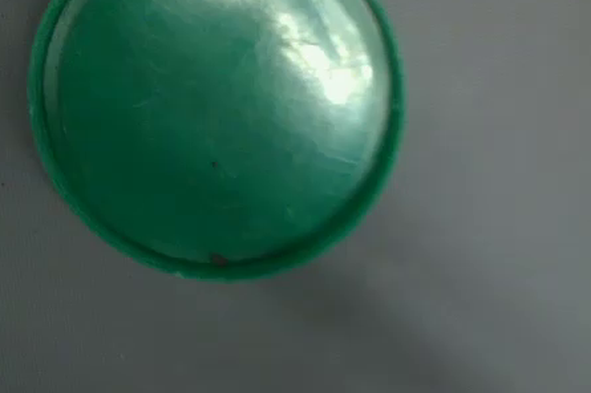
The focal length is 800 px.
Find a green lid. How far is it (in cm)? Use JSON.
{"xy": [215, 93], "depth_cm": 20.1}
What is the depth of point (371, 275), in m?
0.225
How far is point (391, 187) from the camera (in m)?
0.217
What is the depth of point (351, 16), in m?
0.198
